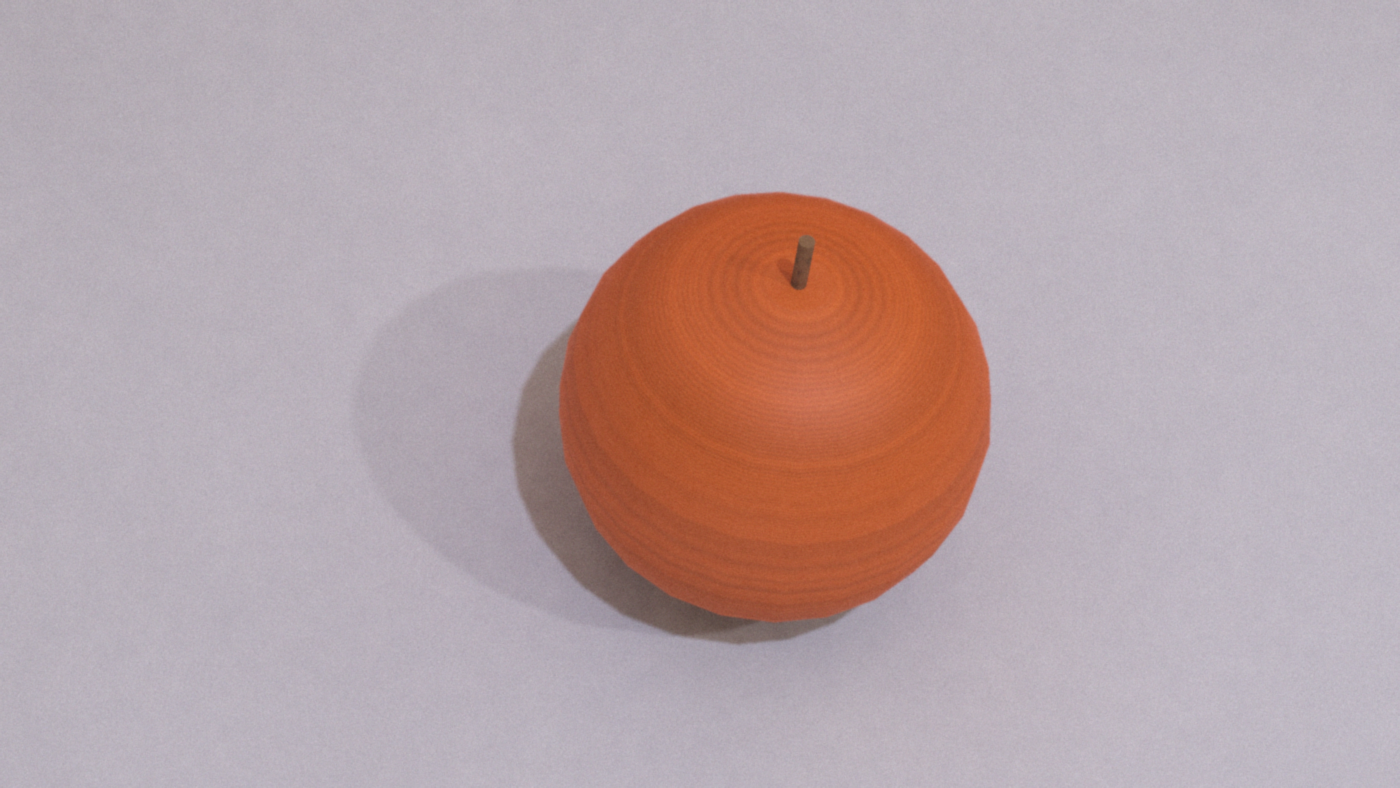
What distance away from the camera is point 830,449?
0.871 feet

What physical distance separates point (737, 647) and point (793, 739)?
0.02 metres

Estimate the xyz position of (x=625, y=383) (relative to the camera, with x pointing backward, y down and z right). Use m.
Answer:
(-0.273, -0.002, -0.011)

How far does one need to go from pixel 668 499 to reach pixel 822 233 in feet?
0.16

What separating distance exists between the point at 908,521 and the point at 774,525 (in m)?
0.02

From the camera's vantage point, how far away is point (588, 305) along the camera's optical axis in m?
0.29

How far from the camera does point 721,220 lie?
0.932 ft

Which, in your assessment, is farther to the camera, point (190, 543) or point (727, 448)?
point (190, 543)

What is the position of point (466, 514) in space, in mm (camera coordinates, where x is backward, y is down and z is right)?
(-322, 22, -42)

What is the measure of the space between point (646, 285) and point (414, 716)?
8.4 cm

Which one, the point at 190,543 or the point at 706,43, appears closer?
the point at 190,543

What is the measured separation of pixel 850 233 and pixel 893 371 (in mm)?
26

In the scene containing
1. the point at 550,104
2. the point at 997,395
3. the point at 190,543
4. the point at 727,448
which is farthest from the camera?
the point at 550,104

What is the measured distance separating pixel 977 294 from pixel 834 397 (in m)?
0.10

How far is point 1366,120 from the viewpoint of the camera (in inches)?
15.65

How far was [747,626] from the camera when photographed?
0.31 meters

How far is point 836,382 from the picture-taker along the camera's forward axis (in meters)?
0.27

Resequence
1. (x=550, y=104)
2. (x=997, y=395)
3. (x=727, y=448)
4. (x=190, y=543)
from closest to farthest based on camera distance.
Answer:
1. (x=727, y=448)
2. (x=190, y=543)
3. (x=997, y=395)
4. (x=550, y=104)

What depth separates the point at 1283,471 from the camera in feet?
1.12

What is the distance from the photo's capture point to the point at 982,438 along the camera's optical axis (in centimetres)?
28.6

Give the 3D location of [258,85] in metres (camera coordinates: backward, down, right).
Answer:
(-0.378, -0.066, -0.094)

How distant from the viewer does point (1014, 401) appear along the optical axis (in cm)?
34.6
